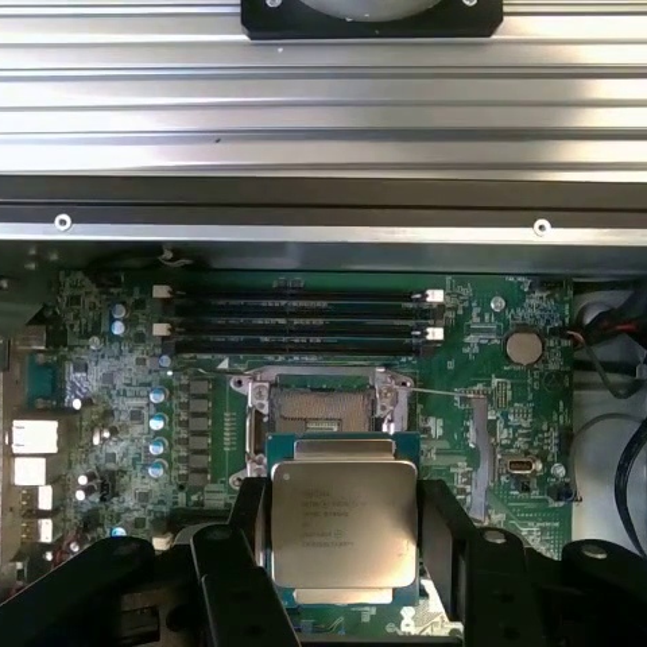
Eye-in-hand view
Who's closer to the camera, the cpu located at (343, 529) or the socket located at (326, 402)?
the cpu
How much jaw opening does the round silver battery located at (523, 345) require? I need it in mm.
22mm
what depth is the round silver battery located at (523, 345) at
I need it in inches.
11.8in
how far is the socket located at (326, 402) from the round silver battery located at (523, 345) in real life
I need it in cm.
11.6cm
